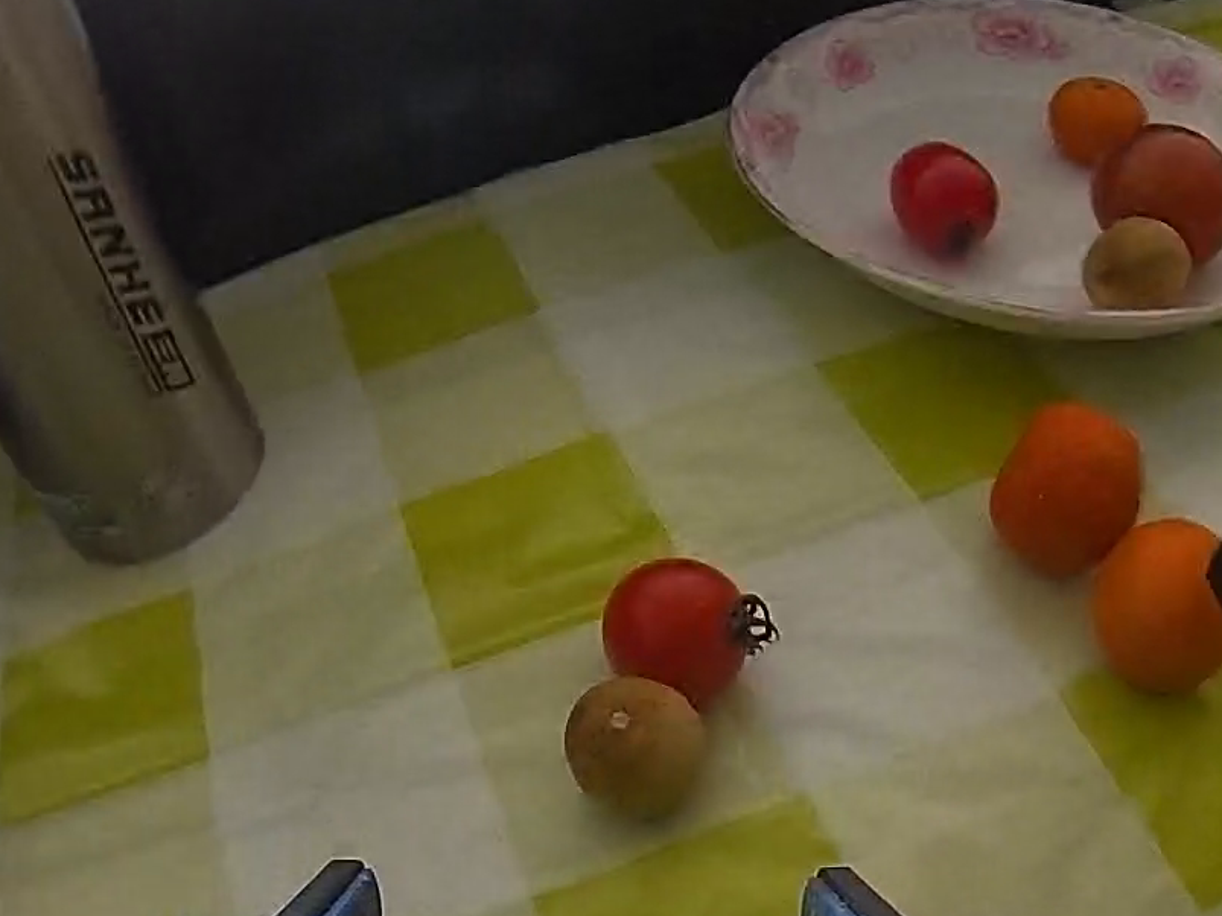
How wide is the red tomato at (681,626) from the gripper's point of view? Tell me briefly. About 2.8cm.
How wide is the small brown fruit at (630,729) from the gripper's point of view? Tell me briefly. About 2.5cm.
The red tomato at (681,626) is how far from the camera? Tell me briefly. 21.2cm from the camera.
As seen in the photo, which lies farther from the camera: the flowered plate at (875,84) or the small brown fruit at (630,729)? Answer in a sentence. The flowered plate is the more distant one.
